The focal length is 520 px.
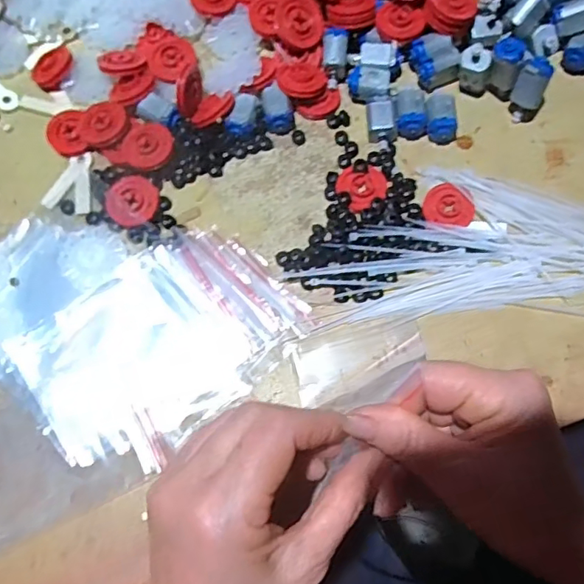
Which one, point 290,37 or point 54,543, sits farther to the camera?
point 290,37

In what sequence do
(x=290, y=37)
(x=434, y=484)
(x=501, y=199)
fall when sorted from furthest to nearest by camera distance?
(x=290, y=37)
(x=501, y=199)
(x=434, y=484)

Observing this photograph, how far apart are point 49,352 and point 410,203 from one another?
0.790 feet

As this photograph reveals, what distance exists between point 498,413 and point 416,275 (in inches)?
5.17

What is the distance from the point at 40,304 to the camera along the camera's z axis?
1.097 ft

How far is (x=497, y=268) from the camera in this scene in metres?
0.314

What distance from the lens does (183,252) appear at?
33.3 cm

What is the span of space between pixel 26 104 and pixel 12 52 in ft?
0.129

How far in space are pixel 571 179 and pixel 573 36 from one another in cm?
10.1

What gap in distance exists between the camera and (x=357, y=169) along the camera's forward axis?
1.139ft

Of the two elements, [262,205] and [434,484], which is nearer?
[434,484]

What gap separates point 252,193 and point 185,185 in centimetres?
4.5

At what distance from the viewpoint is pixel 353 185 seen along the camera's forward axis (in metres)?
0.343

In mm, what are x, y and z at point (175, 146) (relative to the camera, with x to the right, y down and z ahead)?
(-74, -92, 361)

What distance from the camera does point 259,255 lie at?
33.7 centimetres

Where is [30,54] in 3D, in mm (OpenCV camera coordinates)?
(-179, -161, 403)

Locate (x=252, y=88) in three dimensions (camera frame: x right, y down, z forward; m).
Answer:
(-0.023, -0.131, 0.365)

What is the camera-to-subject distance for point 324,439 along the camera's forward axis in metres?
0.214

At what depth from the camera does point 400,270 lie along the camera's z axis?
1.059ft

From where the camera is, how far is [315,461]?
0.239 metres

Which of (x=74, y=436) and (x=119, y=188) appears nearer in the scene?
(x=74, y=436)

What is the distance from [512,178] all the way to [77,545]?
347mm

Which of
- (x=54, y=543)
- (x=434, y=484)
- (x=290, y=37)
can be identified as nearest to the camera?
(x=434, y=484)
